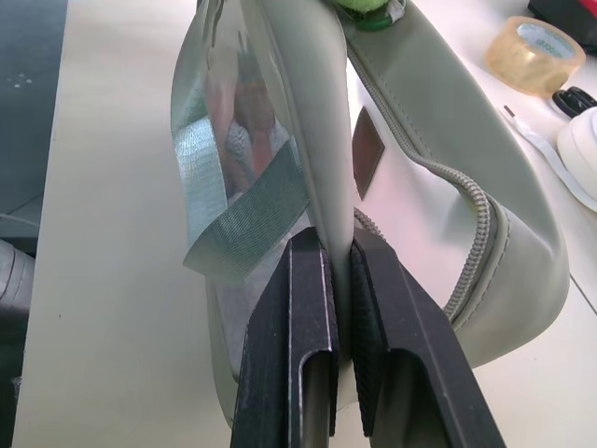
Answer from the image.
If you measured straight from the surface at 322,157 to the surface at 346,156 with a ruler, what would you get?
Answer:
about 0.6 centimeters
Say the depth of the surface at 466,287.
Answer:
about 9.0 centimeters
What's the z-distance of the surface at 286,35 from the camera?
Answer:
about 9.8 centimeters
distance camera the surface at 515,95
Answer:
about 44.1 centimeters
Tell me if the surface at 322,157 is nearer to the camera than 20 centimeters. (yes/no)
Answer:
yes
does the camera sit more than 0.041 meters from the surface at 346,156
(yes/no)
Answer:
yes
